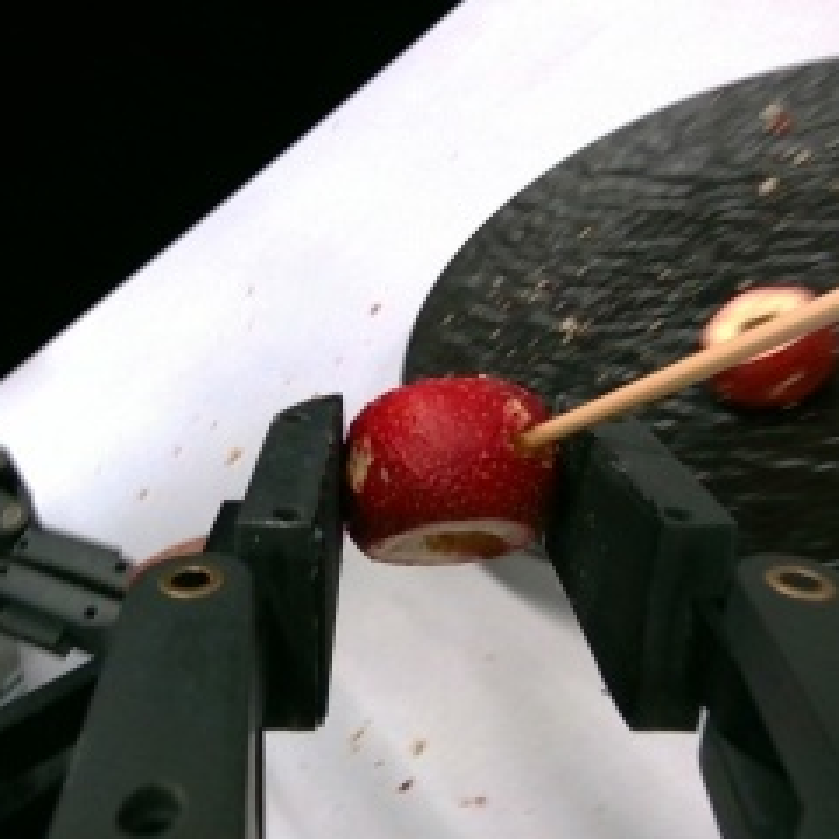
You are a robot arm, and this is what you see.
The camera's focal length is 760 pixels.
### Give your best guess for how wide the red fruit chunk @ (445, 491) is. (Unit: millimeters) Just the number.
26

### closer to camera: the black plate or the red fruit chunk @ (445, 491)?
red fruit chunk

